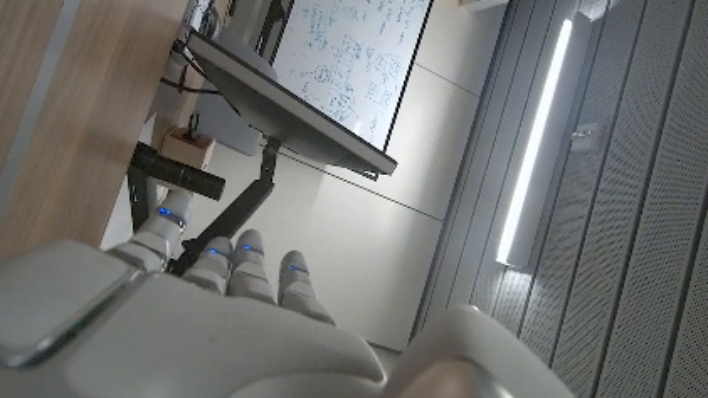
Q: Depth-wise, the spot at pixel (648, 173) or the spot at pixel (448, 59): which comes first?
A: spot at pixel (648, 173)
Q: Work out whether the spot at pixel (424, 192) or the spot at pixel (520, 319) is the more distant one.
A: spot at pixel (424, 192)
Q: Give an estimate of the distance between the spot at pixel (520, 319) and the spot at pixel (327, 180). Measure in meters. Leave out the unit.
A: 1.27
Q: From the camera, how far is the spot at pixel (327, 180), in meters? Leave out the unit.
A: 2.35
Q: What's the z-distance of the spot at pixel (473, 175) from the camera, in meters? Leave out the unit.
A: 2.47
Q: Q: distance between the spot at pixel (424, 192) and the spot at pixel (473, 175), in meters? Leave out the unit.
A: 0.32
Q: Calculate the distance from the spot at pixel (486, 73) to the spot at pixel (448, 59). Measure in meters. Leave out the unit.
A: 0.32
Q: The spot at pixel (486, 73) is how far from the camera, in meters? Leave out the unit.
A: 2.69
